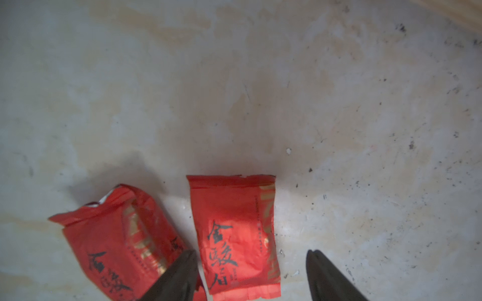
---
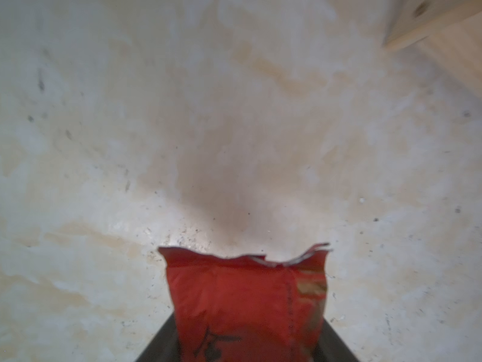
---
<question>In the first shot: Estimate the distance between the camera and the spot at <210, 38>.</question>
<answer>approximately 9.3 centimeters</answer>
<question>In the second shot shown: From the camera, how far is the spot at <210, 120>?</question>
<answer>approximately 12.6 centimeters</answer>
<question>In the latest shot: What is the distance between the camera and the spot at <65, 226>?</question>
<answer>approximately 12.7 centimeters</answer>
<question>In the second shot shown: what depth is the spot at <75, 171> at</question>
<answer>approximately 12.1 centimeters</answer>
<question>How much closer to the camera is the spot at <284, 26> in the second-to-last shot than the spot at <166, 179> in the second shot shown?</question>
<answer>3.6 centimeters</answer>
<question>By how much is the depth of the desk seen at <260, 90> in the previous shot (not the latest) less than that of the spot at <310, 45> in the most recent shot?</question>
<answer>2.3 centimeters</answer>
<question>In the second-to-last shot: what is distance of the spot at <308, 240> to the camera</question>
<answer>approximately 13.5 centimeters</answer>
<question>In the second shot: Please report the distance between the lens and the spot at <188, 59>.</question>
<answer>approximately 11.8 centimeters</answer>
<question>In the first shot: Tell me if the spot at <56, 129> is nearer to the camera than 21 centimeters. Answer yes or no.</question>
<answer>yes</answer>
